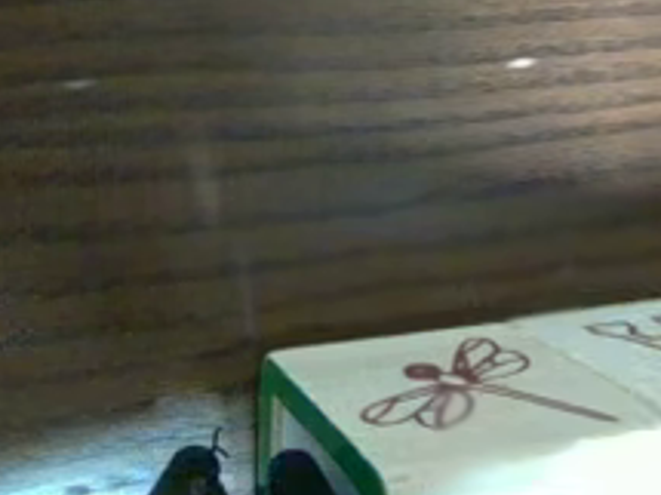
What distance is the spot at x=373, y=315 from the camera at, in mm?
That's 116 millimeters.
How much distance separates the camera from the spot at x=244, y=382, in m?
I'd estimate 0.111 meters.
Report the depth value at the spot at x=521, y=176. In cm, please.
Looks like 11.9 centimeters.
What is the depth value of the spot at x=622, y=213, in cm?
The camera is 12.6 centimeters from the spot at x=622, y=213.
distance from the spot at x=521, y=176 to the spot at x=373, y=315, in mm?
Just about 24 millimeters.
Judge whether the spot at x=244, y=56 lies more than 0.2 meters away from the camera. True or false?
False
